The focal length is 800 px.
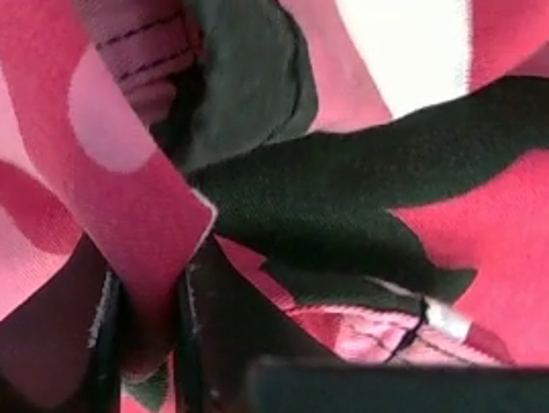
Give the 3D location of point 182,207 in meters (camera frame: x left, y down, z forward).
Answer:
(0.013, 0.000, 0.115)

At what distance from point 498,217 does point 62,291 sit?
103 mm

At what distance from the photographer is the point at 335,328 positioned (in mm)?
156

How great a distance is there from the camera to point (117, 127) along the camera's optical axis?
0.362 ft

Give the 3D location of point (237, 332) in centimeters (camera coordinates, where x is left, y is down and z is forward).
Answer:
(0.4, 1.4, 9.1)

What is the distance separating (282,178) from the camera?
0.531 ft

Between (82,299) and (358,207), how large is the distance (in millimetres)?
78

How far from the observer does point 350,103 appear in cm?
14.6

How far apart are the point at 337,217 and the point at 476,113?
0.116 ft

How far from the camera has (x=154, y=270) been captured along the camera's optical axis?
114mm

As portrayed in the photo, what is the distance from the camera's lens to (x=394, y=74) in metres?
0.145

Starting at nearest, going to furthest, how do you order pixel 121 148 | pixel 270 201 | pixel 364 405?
pixel 364 405 < pixel 121 148 < pixel 270 201

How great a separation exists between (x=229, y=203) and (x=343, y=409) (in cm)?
12.6

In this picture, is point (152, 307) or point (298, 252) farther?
point (298, 252)

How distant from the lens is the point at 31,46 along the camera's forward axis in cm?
10.5

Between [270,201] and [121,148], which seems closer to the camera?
[121,148]

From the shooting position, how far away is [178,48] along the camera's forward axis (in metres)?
0.138

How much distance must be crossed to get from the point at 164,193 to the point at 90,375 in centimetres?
4.1

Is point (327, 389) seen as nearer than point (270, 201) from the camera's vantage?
Yes

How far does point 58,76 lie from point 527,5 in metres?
0.081

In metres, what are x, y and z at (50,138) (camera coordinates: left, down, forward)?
(0.031, -0.009, 0.108)

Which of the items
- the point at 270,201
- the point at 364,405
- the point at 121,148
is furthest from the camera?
the point at 270,201

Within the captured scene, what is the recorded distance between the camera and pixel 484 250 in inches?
6.97
